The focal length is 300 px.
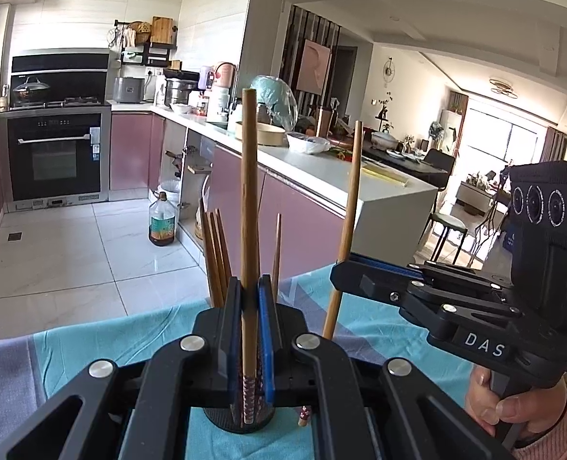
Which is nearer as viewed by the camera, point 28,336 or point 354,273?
point 354,273

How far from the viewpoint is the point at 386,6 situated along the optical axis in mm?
2508

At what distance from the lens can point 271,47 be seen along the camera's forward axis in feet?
5.345

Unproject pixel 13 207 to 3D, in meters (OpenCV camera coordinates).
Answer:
(-1.947, -0.122, 1.487)

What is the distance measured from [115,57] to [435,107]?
18.778 feet

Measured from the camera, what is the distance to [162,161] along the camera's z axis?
6.268 ft

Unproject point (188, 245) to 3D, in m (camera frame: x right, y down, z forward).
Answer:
(-0.568, 0.097, 1.733)

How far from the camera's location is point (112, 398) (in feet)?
0.175

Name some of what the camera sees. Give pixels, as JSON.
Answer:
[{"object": "black mesh holder", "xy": [239, 422]}, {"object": "wooden chopstick", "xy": [248, 197]}]

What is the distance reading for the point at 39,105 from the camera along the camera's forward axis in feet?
4.563

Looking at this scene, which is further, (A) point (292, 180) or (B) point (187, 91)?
(B) point (187, 91)

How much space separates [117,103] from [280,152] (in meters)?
1.543

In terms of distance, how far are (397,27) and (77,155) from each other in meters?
4.010

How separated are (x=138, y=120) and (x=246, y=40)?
3.256ft

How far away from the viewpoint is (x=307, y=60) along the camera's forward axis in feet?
10.475

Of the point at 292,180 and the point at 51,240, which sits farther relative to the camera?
the point at 51,240

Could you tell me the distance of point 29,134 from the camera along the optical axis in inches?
54.17

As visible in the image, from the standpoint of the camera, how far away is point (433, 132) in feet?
16.152
